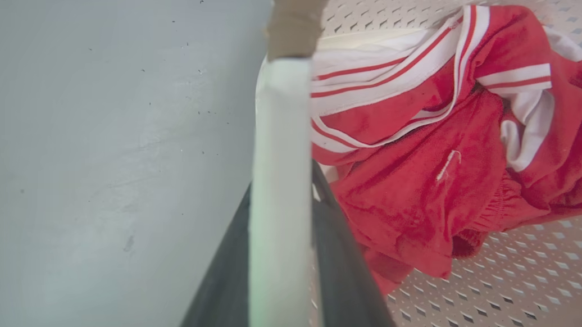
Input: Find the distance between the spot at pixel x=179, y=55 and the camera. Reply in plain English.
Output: It's about 20.7cm away.
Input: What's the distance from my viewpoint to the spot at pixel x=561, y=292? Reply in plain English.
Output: The depth is 21.1cm.
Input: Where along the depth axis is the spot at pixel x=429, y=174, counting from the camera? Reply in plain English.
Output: About 21.2cm.
